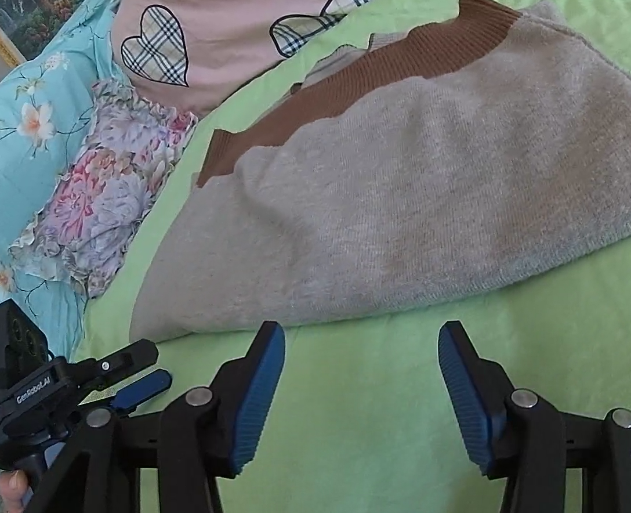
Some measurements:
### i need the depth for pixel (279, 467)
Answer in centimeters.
Pixel (279, 467) sits about 15.4 centimeters away.

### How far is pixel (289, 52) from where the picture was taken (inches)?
About 21.0 inches from the camera.

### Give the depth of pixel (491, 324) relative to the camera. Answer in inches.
That's 5.3 inches.

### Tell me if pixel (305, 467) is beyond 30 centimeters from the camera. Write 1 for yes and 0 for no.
0

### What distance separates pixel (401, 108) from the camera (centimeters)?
Depth: 22.8 centimeters.

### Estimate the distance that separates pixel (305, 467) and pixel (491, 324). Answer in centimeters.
It comes to 10.6 centimeters.

